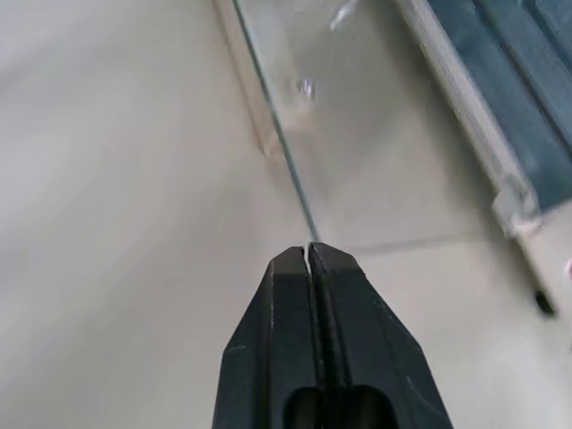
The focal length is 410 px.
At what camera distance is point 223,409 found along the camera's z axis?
58 millimetres

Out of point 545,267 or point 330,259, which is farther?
point 545,267

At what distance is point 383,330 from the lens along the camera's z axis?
0.214 feet

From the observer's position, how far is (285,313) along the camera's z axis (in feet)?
0.224

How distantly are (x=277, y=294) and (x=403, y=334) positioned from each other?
2.3 cm

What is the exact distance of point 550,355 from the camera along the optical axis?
9.30 inches

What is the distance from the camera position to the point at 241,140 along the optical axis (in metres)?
0.206

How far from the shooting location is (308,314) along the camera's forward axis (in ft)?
0.225

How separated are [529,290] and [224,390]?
0.248 metres

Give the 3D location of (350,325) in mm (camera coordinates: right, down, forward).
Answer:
(10, 18, 65)

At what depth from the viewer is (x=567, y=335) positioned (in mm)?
249

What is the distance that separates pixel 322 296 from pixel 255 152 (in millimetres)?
144

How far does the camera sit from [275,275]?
7.8cm

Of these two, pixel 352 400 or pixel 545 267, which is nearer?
pixel 352 400

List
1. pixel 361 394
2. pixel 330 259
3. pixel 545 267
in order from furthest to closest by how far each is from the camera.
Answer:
pixel 545 267
pixel 330 259
pixel 361 394

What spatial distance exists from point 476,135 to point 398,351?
0.198m

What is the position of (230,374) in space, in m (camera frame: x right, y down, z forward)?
(-0.008, 0.025, 0.061)
